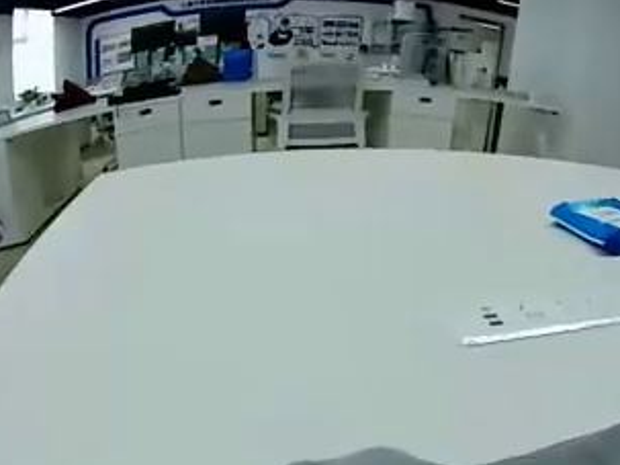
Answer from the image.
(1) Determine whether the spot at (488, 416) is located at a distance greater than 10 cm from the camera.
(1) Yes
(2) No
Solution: 1
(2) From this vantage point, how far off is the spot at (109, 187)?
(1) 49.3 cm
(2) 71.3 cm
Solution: 2
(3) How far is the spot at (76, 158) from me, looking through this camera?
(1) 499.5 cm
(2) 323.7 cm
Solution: 2
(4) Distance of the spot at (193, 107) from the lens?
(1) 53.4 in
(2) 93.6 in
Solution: 2
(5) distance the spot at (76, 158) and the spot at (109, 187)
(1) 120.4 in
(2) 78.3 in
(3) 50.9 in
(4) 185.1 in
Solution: 1
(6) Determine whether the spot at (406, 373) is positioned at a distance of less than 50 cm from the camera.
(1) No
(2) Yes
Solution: 2
